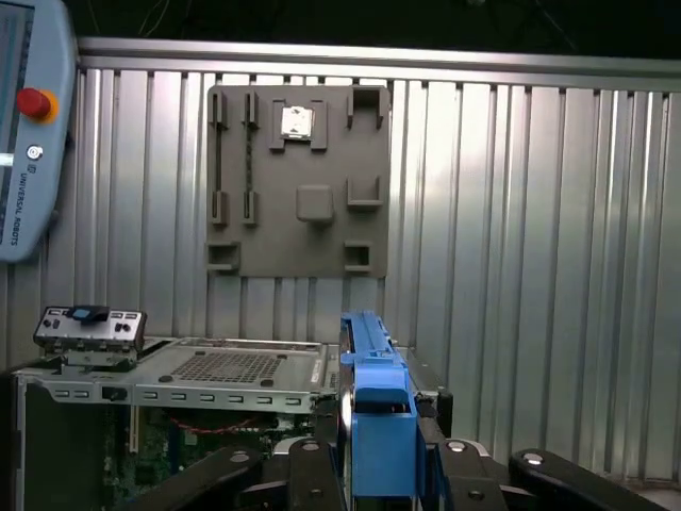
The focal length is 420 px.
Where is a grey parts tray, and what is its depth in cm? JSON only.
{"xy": [299, 154], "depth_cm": 47.5}
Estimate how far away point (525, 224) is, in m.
0.482
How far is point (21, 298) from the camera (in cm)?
49.0
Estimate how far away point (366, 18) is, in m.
1.274
